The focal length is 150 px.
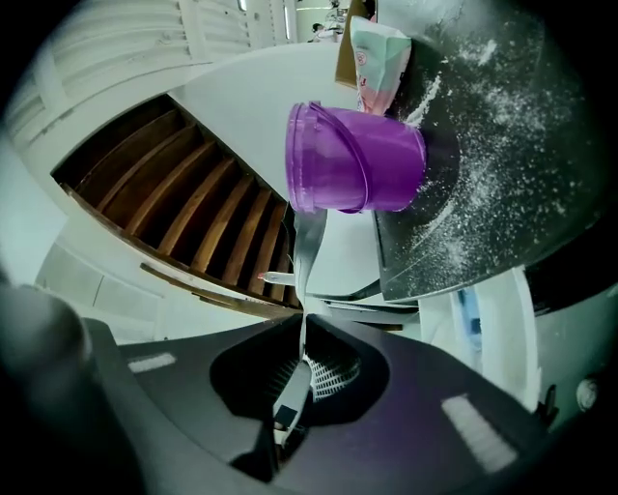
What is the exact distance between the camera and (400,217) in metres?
0.194

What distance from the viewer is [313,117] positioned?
0.402 ft

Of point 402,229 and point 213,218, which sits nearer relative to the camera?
point 402,229

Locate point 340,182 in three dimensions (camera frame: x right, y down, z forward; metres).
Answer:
(0.039, -0.070, 0.158)

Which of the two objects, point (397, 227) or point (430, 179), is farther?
point (397, 227)

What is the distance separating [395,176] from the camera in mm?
148

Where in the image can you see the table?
[483,174]

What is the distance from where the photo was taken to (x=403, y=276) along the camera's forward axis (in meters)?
0.172

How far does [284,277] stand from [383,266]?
2.027 feet

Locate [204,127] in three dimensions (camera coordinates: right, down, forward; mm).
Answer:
(-992, -1125, 1017)

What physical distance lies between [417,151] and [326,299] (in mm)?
575

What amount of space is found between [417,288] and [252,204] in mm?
1644

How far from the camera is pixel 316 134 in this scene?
12.8cm

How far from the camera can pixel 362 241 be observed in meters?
0.445

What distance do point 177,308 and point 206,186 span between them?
139.8cm

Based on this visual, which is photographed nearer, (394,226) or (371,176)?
(371,176)

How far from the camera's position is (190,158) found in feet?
3.159

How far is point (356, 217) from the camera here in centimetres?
48.2
